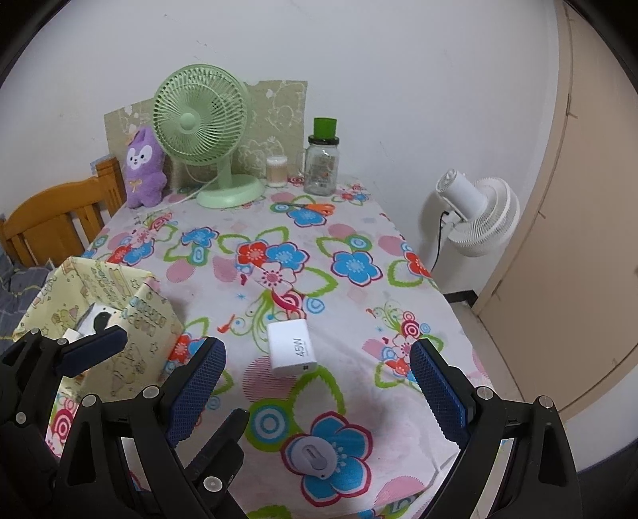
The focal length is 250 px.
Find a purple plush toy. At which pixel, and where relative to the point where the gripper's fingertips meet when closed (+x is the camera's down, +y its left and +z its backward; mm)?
(144, 167), offset (-301, 431, -331)

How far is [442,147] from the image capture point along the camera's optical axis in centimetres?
65.6

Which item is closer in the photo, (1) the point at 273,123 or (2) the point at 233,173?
(1) the point at 273,123

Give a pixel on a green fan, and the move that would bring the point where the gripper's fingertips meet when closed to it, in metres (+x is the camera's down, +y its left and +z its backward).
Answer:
[203,131], offset (-0.292, 0.205, -0.226)

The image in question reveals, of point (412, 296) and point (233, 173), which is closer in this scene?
point (412, 296)

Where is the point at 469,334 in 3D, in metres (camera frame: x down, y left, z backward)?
(0.343, -0.856, -1.163)

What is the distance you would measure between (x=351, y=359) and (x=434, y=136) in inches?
28.69

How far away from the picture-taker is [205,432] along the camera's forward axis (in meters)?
0.186

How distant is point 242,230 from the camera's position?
0.440m

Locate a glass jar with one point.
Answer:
(321, 163)

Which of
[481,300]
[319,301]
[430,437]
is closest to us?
[430,437]

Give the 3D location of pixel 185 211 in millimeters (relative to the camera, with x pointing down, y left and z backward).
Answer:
(-143, 302, -494)

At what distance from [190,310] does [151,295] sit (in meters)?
0.097

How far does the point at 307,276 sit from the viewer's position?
0.359 meters

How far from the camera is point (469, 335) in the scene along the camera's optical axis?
1.159 m

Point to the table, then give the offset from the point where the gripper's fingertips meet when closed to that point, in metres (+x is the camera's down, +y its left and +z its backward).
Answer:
(359, 303), offset (0.004, -0.055, -0.196)

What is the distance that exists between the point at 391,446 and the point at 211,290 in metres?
0.297

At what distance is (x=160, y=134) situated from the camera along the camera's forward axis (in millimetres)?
367

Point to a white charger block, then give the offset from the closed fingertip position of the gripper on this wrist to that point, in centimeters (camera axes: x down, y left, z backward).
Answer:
[290,347], offset (3.8, 2.8, -11.3)

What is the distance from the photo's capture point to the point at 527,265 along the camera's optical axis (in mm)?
850

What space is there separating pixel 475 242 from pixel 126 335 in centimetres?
76.1

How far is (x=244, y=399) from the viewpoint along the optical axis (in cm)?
21.8
